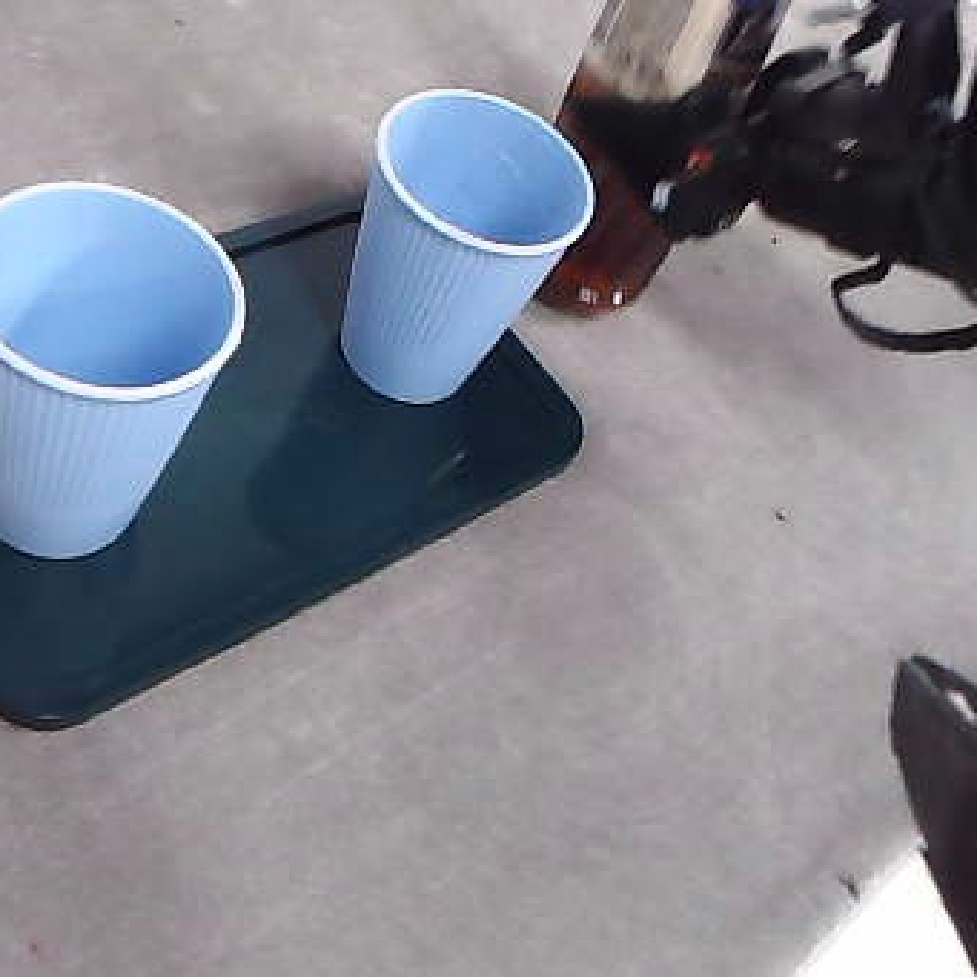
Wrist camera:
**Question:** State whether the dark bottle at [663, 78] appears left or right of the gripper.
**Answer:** right

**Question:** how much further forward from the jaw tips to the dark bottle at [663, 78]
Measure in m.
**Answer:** about 0.414 m

